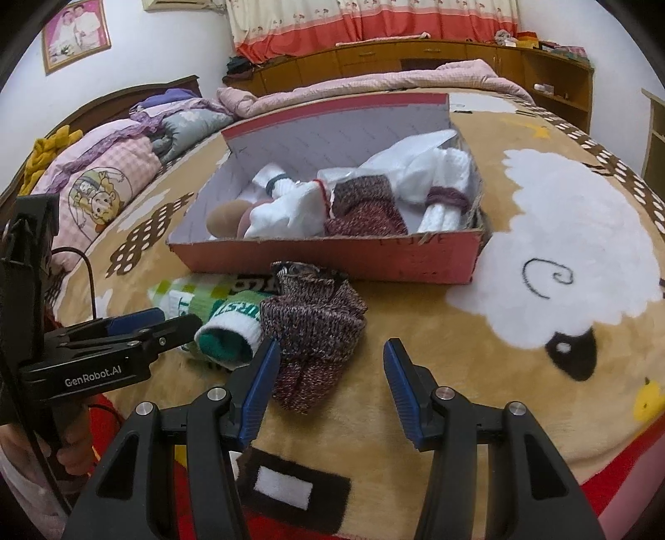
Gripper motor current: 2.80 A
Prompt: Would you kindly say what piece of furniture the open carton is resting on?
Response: A bed

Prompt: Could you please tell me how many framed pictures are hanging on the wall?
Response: One framed picture

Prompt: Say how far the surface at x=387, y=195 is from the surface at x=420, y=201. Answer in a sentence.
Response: My estimate is 4.5 cm.

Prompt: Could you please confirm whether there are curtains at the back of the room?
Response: Yes, there are curtains at the back of the room.

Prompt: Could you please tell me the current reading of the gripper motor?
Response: 2.80 A

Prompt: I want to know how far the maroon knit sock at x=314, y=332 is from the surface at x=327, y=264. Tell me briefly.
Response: Estimated: 6.3 cm.

